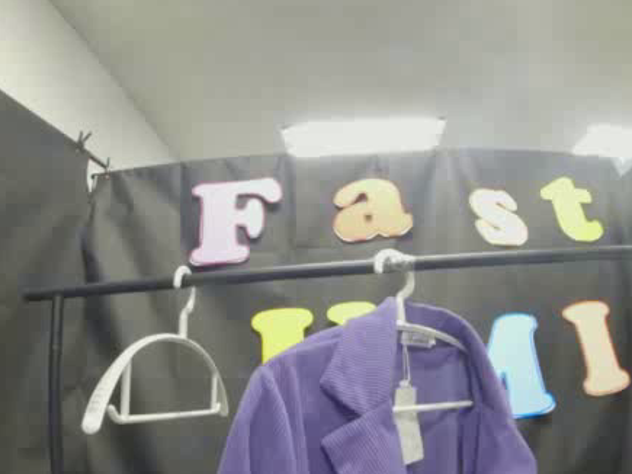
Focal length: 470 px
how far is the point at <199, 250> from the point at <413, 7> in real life ~197 cm.
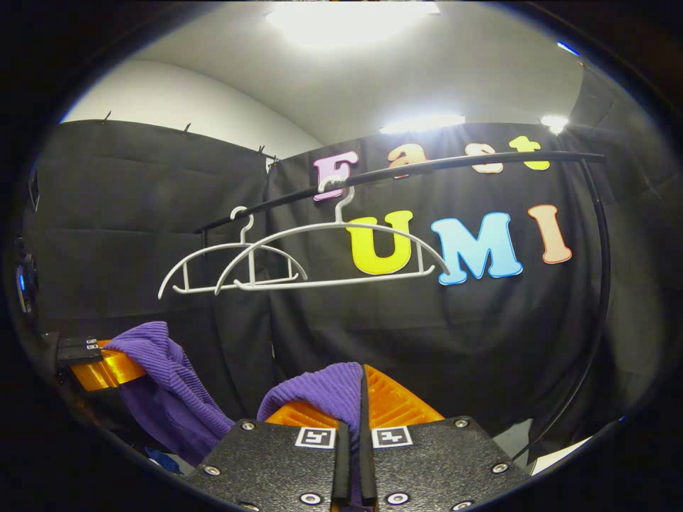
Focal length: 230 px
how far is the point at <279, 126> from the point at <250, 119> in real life ~48 cm.
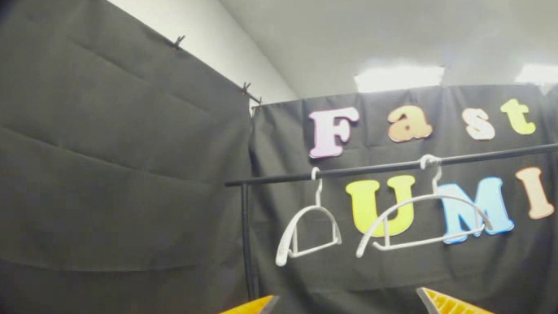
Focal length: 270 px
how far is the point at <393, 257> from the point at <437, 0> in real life ~247 cm.
